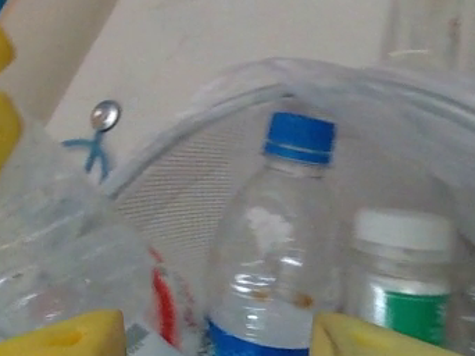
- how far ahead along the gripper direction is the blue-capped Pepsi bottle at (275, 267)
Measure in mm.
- 115 mm.
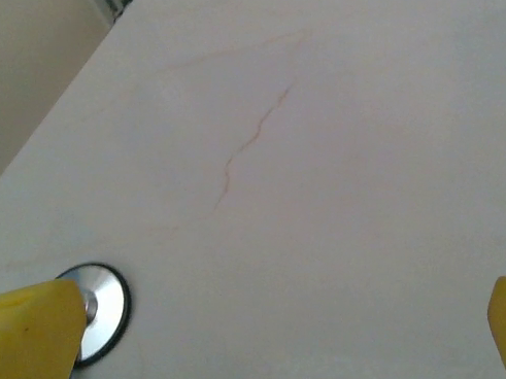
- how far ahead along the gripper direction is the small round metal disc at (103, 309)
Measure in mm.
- 65 mm.
